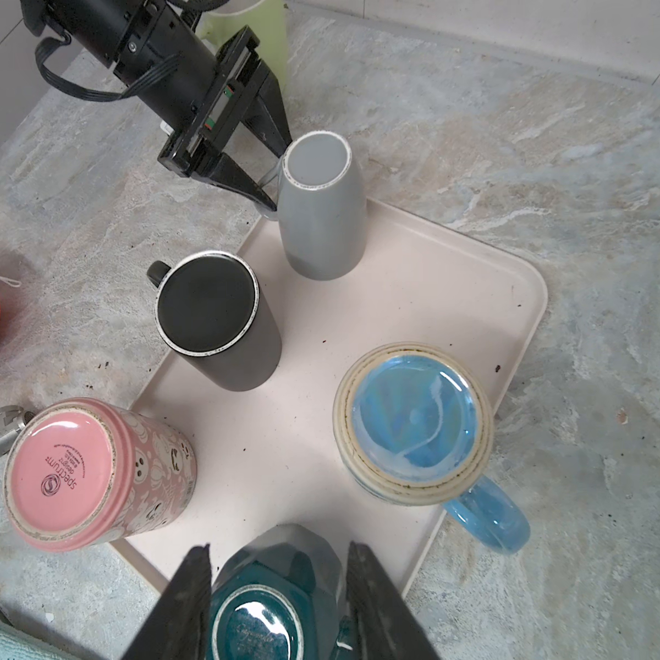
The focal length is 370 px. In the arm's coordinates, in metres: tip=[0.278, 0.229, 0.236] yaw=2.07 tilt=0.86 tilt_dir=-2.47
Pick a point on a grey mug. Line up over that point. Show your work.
Grey mug: pixel (320, 214)
Spot straight below the gripper: (328, 531)
Offset right in the image ≈ 0.011 m (measured in the arm's xy plane; from this camera angle, the point appears left of the landing spot)
Offset up in the image ≈ 0.218 m
Image right, in the arm's axes = (cos(yaw), sin(yaw)) = (cos(2.07), sin(2.07)) = (-0.479, 0.878)
Image up, in the arm's axes = (-sin(yaw), cos(yaw)) = (-0.878, -0.479)
Move = offset right × image right + offset up × image up = 0.011 × (-0.479, 0.878) + 0.218 × (-0.878, -0.479) = (-0.197, -0.095) m
Target = tip + move = (0.278, 0.229) + (-0.197, -0.095) = (0.081, 0.134) m
Distance to move = √((-0.197)² + (-0.095)²) = 0.219 m
Already lined up (within 0.02 m)? 0.219 ≥ 0.02, so no
